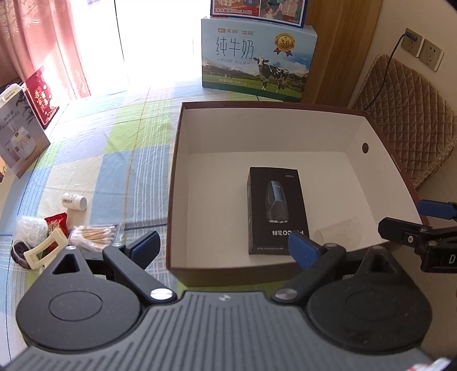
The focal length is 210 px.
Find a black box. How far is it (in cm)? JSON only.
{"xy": [276, 211], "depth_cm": 27.9}
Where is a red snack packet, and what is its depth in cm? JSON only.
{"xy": [54, 222], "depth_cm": 27.1}
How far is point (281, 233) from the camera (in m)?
0.261
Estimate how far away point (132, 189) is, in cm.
34.7
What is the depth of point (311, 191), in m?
0.353
